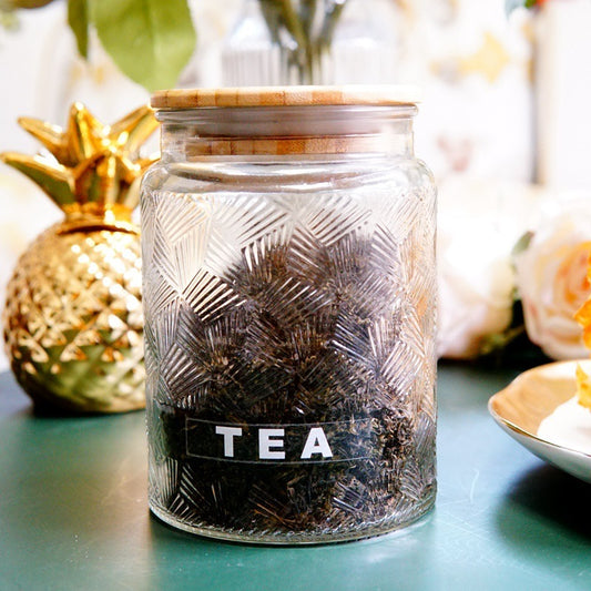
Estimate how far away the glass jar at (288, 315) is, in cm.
45.6
